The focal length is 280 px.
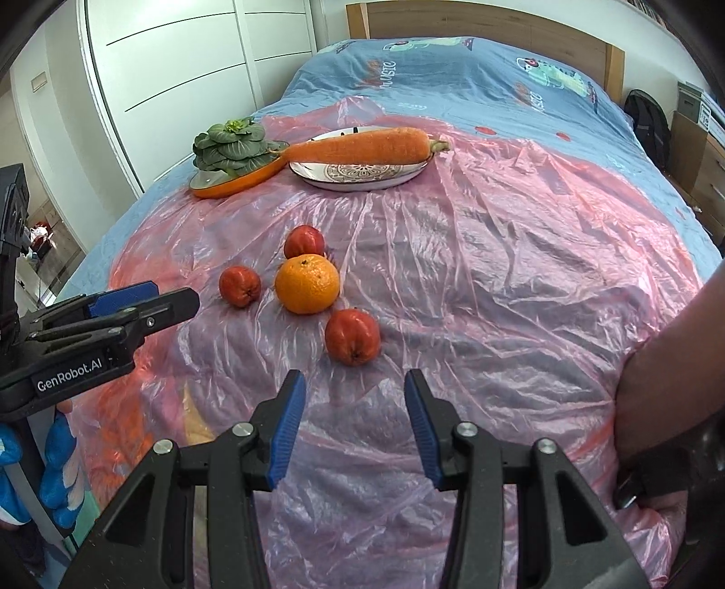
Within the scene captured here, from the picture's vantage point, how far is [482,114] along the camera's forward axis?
47.9 centimetres

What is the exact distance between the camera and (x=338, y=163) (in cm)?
31.3

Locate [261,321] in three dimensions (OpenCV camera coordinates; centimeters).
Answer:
(-6.7, 1.2, 19.4)

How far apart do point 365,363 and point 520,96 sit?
0.999 m

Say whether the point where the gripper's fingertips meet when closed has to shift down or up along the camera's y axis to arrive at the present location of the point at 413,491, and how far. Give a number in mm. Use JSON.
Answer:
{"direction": "down", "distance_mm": 59}

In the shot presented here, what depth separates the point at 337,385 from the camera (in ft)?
0.526

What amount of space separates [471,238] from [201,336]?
8.78 inches

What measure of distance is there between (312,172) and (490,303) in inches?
10.03

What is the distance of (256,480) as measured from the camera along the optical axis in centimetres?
6.2

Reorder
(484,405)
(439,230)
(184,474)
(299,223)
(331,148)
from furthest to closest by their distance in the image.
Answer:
1. (331,148)
2. (299,223)
3. (439,230)
4. (484,405)
5. (184,474)

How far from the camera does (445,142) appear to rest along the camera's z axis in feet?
0.979

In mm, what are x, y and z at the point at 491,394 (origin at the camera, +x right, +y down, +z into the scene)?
(79, 51, 140)

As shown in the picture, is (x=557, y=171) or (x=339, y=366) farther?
(x=557, y=171)

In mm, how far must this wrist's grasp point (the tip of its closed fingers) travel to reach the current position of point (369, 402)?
30

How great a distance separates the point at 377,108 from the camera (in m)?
0.419

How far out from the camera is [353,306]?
0.628 feet

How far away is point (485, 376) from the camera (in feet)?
0.481

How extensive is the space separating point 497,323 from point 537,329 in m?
0.030

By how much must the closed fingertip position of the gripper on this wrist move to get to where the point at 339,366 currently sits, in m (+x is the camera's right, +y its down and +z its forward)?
(-0.010, 0.001, 0.039)

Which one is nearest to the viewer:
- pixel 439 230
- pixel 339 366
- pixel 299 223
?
pixel 339 366

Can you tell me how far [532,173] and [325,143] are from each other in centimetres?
27.7

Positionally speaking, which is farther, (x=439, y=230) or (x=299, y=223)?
(x=299, y=223)

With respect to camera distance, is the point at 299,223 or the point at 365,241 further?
the point at 299,223

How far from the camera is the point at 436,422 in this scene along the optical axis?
0.080 meters

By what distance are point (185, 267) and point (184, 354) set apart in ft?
0.308

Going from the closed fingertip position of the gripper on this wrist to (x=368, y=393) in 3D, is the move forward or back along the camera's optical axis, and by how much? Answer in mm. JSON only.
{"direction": "forward", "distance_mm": 26}

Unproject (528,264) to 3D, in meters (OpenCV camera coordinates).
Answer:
(0.132, -0.030, 0.181)
